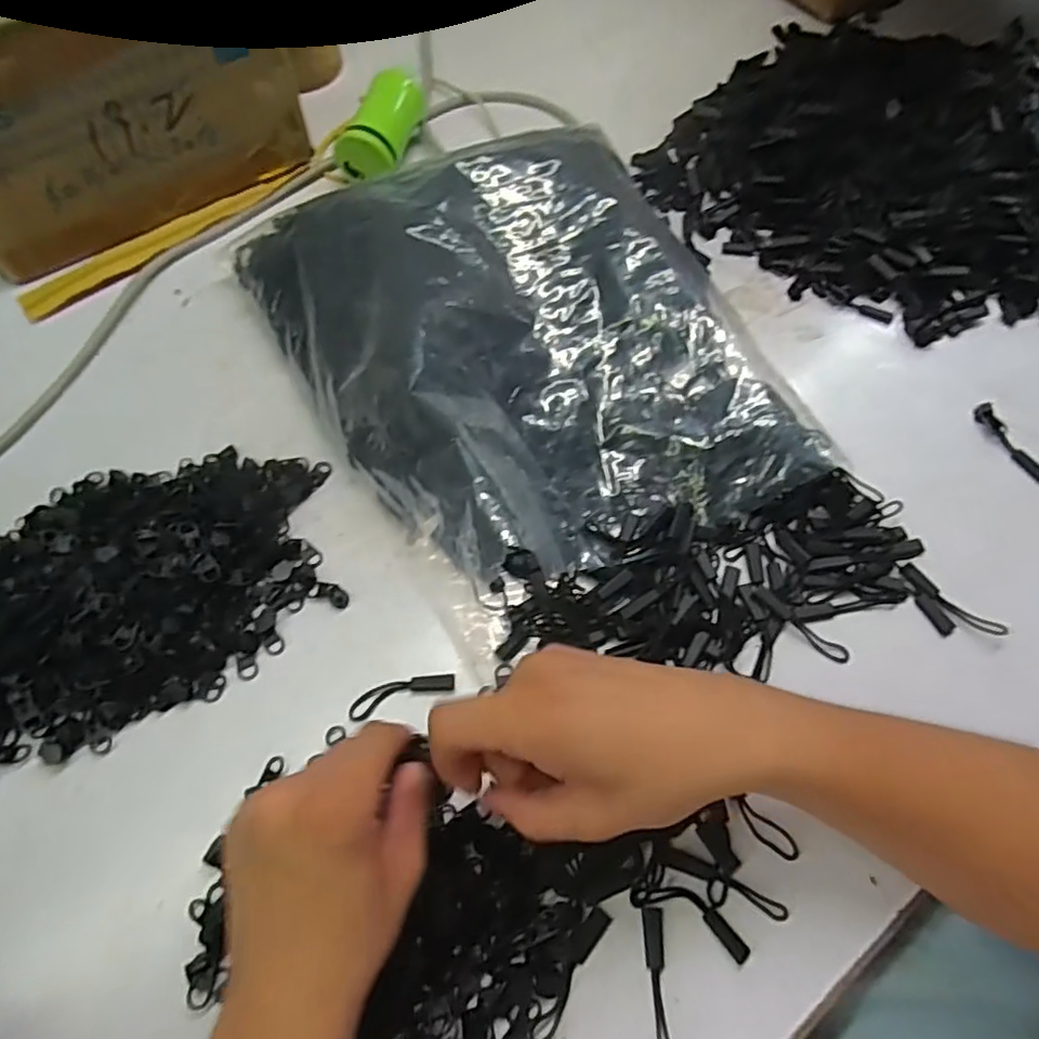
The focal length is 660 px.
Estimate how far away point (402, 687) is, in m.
0.354
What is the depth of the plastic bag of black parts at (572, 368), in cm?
41.1
